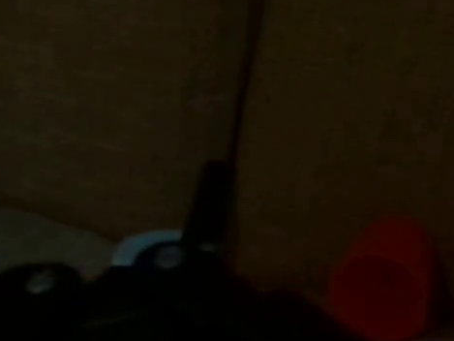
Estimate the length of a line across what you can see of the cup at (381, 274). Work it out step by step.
Actual span: about 8.9 cm
Edge pixels: (348, 250), (436, 315)
Span in pixels = sqrt((436 - 348)^2 + (315 - 250)^2) = 109 px
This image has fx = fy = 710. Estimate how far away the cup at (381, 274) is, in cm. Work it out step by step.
Distance from the camera = focal length * actual span / span in pixels = 710 * 8.9 / 109 = 58.0 cm
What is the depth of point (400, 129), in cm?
56.8
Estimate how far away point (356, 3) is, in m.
0.553
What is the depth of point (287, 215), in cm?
62.5
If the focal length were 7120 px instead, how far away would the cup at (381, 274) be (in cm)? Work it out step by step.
Distance from the camera = focal length * actual span / span in pixels = 7120 * 8.9 / 109 = 581.4 cm
